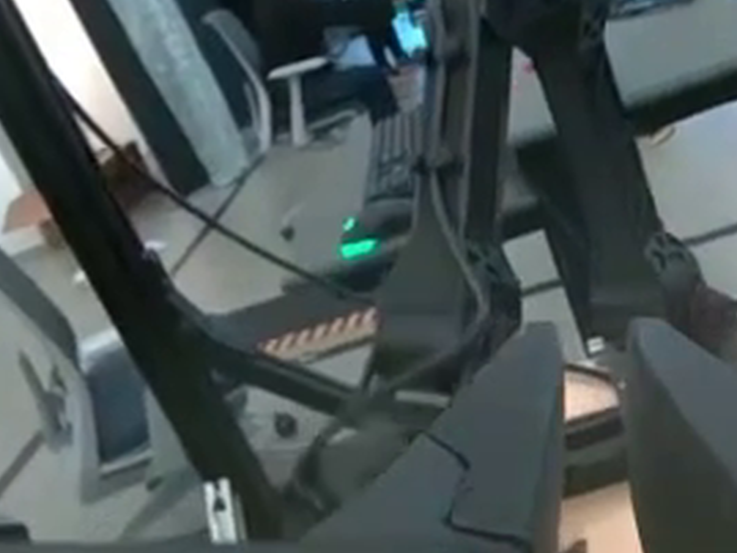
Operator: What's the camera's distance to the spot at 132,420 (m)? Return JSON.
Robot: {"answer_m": 2.071}
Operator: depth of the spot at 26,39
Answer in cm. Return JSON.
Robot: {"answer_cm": 59.8}
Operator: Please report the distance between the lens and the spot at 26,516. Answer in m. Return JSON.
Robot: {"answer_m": 2.792}
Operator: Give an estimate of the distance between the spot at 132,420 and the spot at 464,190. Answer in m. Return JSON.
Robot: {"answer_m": 1.724}
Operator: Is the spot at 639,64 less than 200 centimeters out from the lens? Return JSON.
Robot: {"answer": true}
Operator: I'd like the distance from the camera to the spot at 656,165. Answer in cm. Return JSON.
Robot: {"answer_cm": 353.1}
